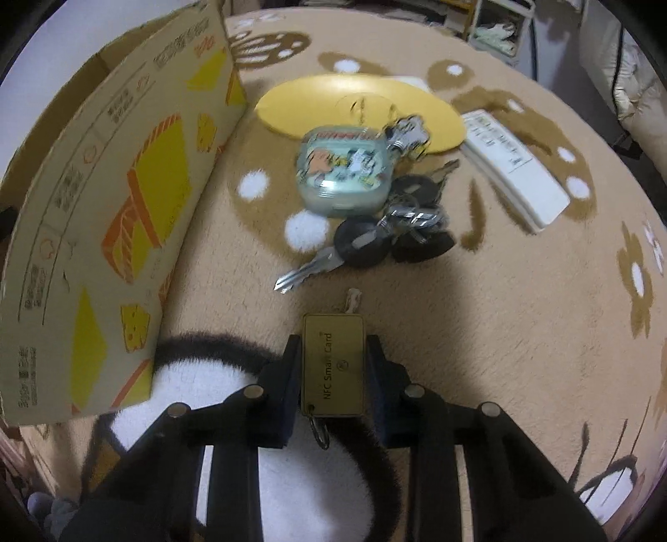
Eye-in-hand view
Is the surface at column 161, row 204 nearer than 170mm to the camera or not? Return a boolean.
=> true
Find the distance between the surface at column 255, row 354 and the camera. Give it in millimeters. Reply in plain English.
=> The range from the camera to the surface at column 255, row 354 is 124mm.
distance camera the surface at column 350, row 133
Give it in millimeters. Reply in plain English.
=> The range from the camera to the surface at column 350, row 133 is 135mm.
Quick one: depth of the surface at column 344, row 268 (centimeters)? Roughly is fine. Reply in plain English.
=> Measured from the camera, the surface at column 344, row 268 is 14cm away.
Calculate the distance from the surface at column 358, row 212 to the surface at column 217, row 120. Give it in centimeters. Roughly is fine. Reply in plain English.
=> From the surface at column 358, row 212 to the surface at column 217, row 120 it is 12cm.
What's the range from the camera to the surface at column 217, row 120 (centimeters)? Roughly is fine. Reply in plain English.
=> From where the picture was taken, the surface at column 217, row 120 is about 14cm away.
